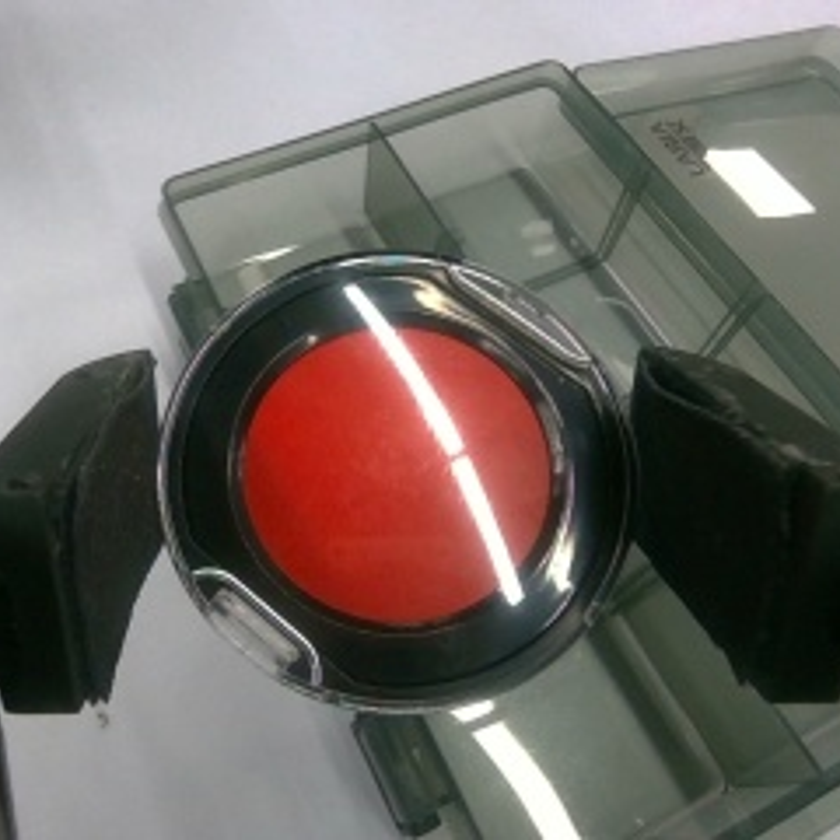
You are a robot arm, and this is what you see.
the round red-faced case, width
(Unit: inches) 2.1
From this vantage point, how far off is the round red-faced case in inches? 3.4
